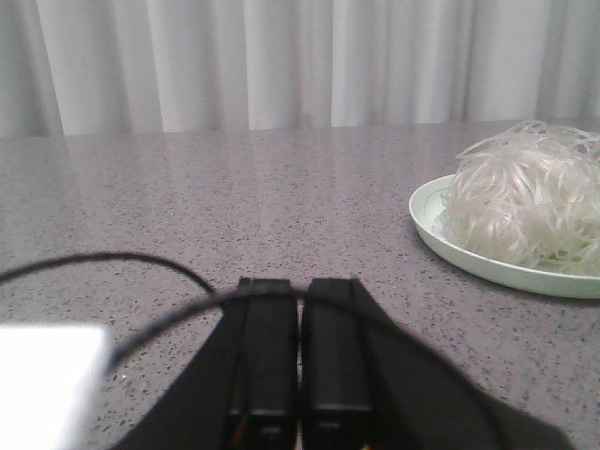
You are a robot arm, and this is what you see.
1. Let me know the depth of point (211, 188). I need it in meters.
0.468 m.
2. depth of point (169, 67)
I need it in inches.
26.6 in.
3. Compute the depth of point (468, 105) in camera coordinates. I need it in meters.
0.715 m.
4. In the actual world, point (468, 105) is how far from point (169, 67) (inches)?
17.9 in.
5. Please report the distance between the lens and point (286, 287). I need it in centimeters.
10.4 cm.
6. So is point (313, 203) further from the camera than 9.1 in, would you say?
Yes.
